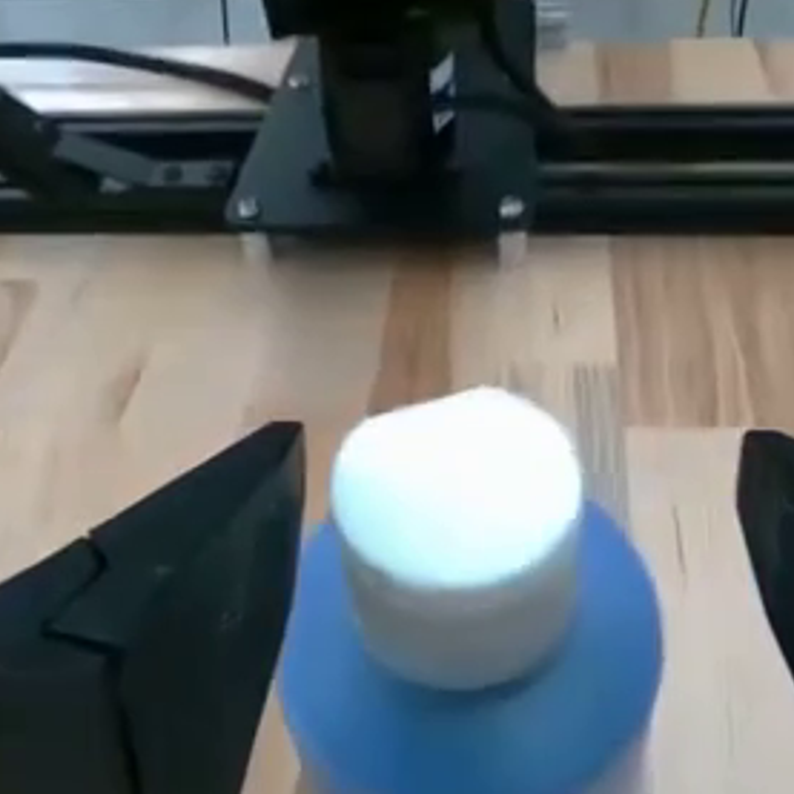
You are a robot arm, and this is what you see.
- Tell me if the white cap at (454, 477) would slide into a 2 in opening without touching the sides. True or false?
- true
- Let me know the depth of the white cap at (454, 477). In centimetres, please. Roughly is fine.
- It's 9 cm away.
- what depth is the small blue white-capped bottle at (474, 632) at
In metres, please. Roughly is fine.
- The camera is 0.09 m from the small blue white-capped bottle at (474, 632).
